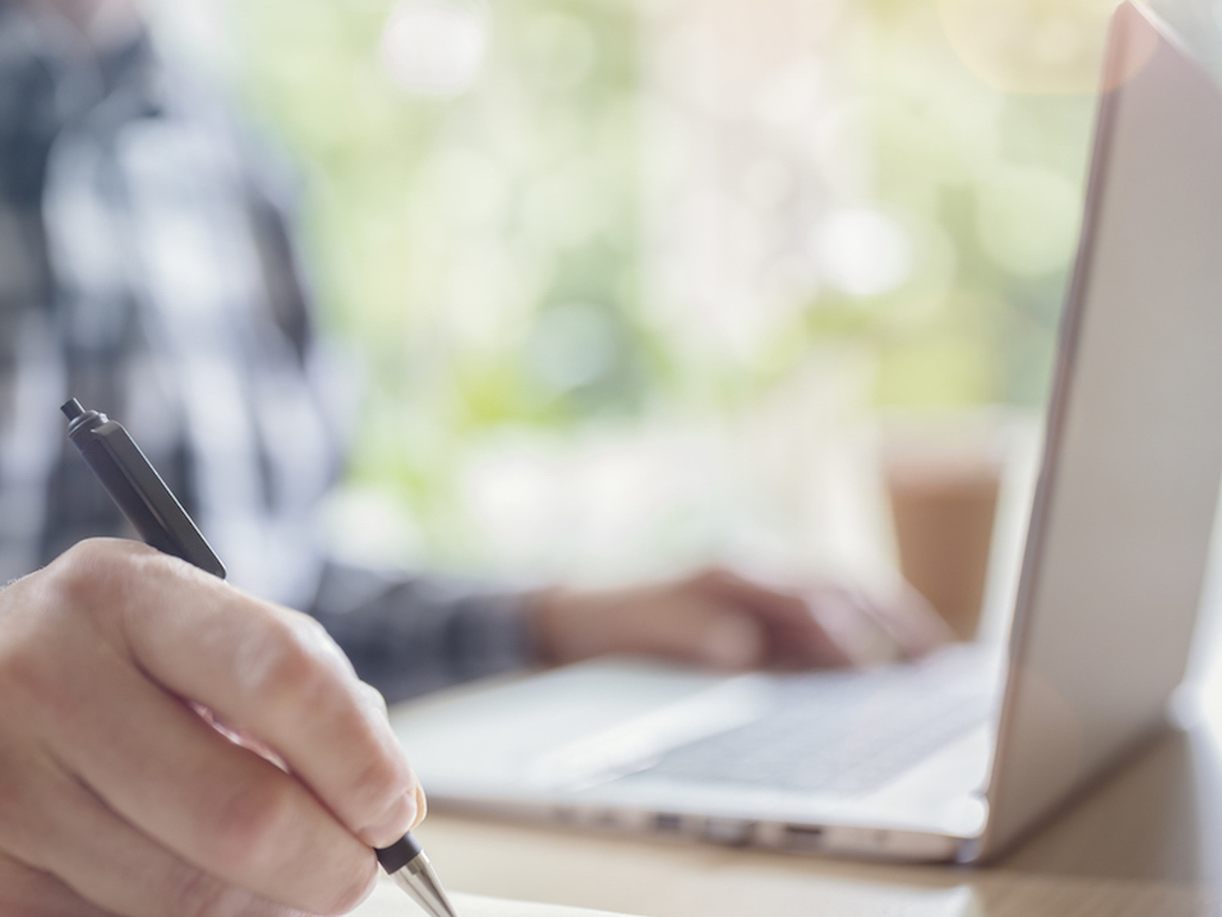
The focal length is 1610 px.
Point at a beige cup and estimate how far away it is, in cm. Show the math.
Position in the image: (944, 510)
Edges: (938, 423), (961, 639)
Span in the image = sqrt((961 - 938)^2 + (639 - 423)^2) = 217 px
Physical span: about 10.6 cm
Distance from the camera = focal length * physical span / span in the image = 1610 * 10.6 / 217 = 78.6 cm
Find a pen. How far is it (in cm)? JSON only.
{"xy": [196, 551], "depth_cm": 31.4}
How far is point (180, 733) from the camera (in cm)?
28.3
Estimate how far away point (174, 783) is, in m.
0.281
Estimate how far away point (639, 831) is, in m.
0.401
